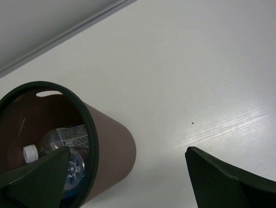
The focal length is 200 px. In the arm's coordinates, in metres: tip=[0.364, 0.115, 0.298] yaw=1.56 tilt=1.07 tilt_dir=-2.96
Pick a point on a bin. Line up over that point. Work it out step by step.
Bin: at (109, 150)
Going straight down, the gripper lands at: (174, 155)
Offset right in the picture ≈ -0.083 m
Offset up in the picture ≈ 0.006 m
Picture right, in the arm's axes = (cos(yaw), sin(yaw)) = (cos(1.56), sin(1.56)) = (0.011, 1.000)
Picture up, in the arm's axes = (-sin(yaw), cos(yaw)) = (-1.000, 0.011)
Move = offset right · picture right + offset up · picture up = -0.083 · (0.011, 1.000) + 0.006 · (-1.000, 0.011) = (-0.007, -0.083) m
Target = tip + move = (0.364, 0.115) + (-0.007, -0.083) = (0.357, 0.032) m
Distance to move = √((-0.007)² + (-0.083)²) = 0.083 m
Lined up already (within 0.02 m)? 0.083 ≥ 0.02, so no
